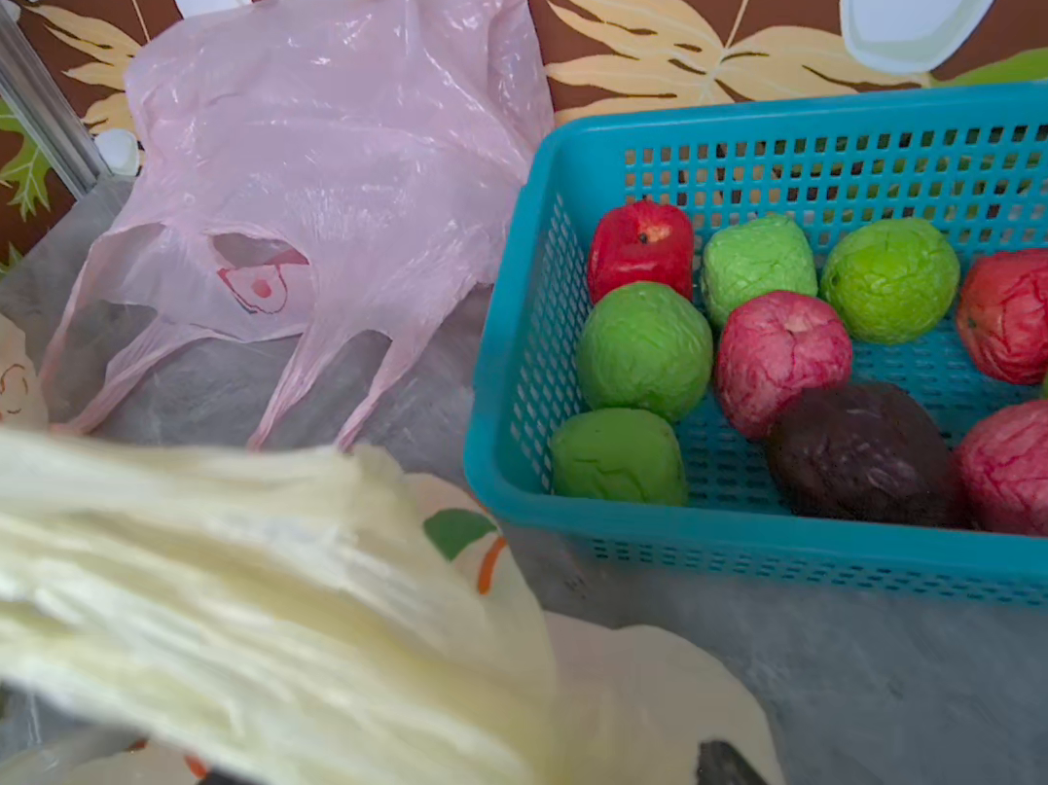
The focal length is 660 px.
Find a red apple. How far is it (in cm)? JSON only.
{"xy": [644, 232], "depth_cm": 38.9}
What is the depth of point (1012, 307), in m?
0.320
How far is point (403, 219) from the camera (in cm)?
40.6
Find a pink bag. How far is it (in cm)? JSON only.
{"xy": [345, 120], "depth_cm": 42.5}
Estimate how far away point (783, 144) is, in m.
0.381
